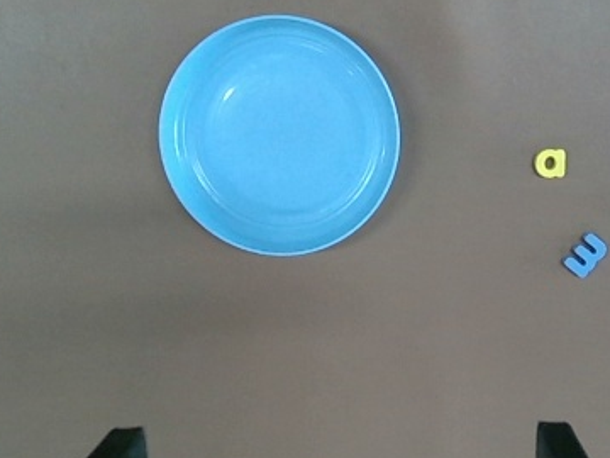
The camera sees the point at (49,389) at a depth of 646 millimeters.
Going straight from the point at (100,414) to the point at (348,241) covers 285 millimeters.
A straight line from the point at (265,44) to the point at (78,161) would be 194 millimeters long.
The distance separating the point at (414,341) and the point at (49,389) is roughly 339 millimeters.
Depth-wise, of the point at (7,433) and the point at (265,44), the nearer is the point at (265,44).
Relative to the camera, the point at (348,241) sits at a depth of 581 millimeters.
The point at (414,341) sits 595 millimeters from the camera.
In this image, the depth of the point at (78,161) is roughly 593 millimeters.
